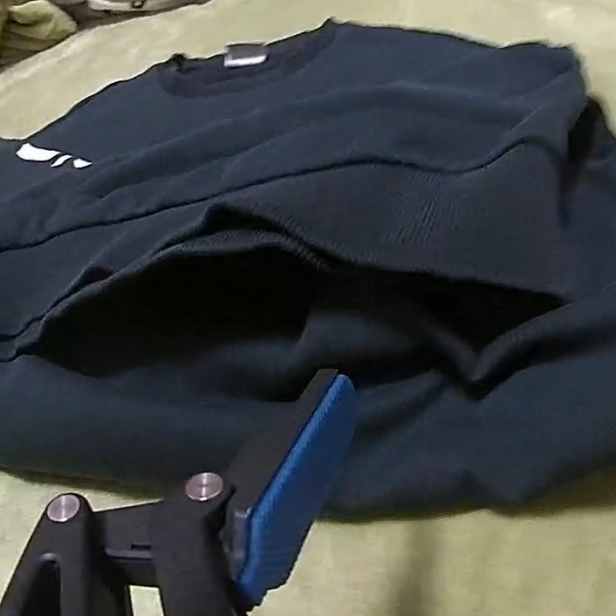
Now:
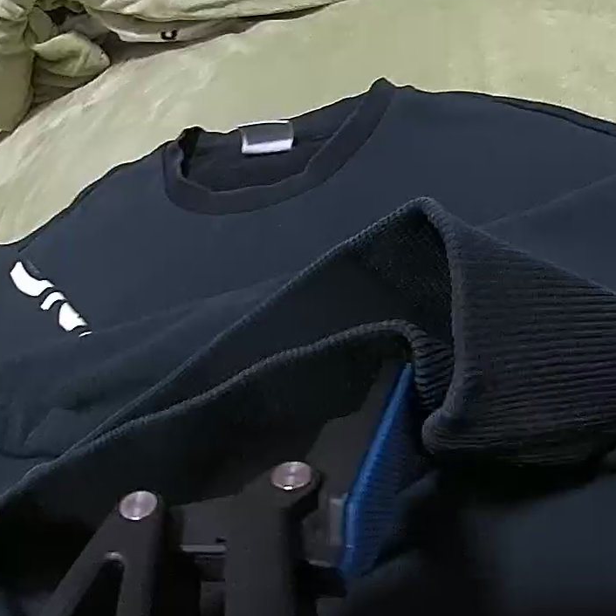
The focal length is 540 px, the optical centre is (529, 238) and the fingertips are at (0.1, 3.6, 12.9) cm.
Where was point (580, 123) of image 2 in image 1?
[463, 40]
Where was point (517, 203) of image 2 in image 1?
[422, 72]
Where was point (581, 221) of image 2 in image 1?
[460, 75]
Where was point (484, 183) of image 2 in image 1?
[401, 68]
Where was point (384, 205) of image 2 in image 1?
[334, 85]
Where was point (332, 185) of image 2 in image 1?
[295, 78]
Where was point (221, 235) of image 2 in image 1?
[209, 108]
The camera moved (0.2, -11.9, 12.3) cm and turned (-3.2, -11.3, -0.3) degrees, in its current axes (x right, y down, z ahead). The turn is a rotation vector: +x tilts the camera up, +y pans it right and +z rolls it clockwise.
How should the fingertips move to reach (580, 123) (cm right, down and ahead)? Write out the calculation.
Match in image 1: (463, 40)
Lens distortion: too large to triangulate
Estimated depth ≈ 27.5 cm
Right of the camera ≈ 2.7 cm
Down from the camera ≈ -6.0 cm
From the fingertips = (right, down, depth) − fingertips = (2.7, -6.0, 27.5) − (0.1, 3.6, 12.9) = (2.6, -9.6, 14.6) cm
Between the fingers? no
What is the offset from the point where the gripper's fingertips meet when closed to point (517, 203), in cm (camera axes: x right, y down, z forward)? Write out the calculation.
Match in image 1: (422, 72)
Lens distortion: small
With the camera's turn undone = (422, 72) rotated by (3.2, 11.3, 0.3) degrees = (530, 42)
Parallax in y = 42 − 203 = -161 px
Pixels from centre = 42 − 238 = -196 px
Depth = (focal length × move down − pixels from centre × move ahead) ÷ parallax = (540 × (-11.9) − (-196) × 12.3) ÷ (-161) = (-6426 − (-2410.8)) ÷ (-161) = -4015.2 ÷ (-161) = 24.9 cm
Right of the camera = (x − centre x) × depth ÷ focal length = (517 − 529) × 24.9 ÷ 540 = -0.6 cm
Down from the camera = (y − centre y) × depth ÷ focal length = (203 − 238) × 24.9 ÷ 540 = -1.6 cm
From the fingertips = (right, down, depth) − fingertips = (-0.6, -1.6, 24.9) − (0.1, 3.6, 12.9) = (-0.7, -5.2, 12.0) cm
Between the fingers? no
